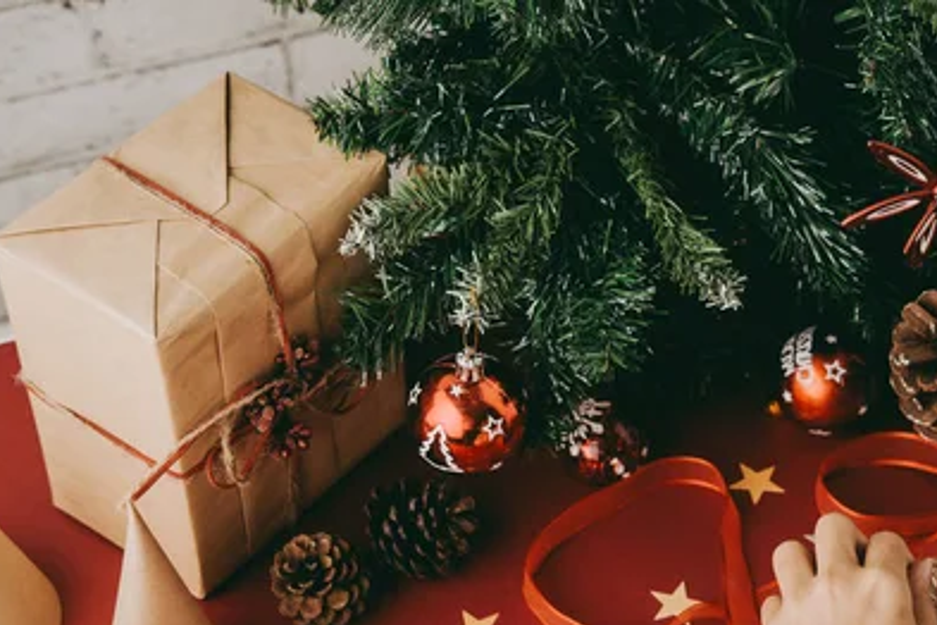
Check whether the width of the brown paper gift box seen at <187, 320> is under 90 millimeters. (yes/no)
no
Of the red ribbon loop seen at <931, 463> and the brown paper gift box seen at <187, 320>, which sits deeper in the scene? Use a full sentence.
From the camera's viewpoint, the farther of the red ribbon loop seen at <931, 463> and the brown paper gift box seen at <187, 320> is the red ribbon loop.
